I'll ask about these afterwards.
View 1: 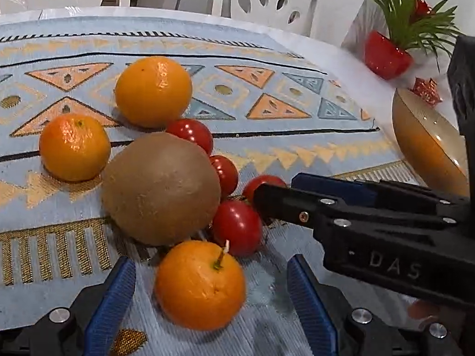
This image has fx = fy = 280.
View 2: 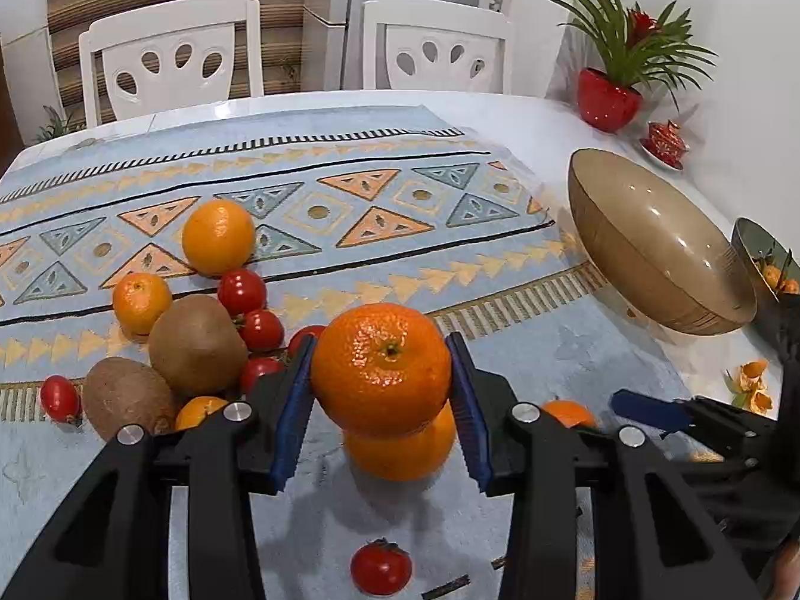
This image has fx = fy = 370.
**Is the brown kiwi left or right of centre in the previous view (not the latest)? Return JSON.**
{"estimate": "left"}

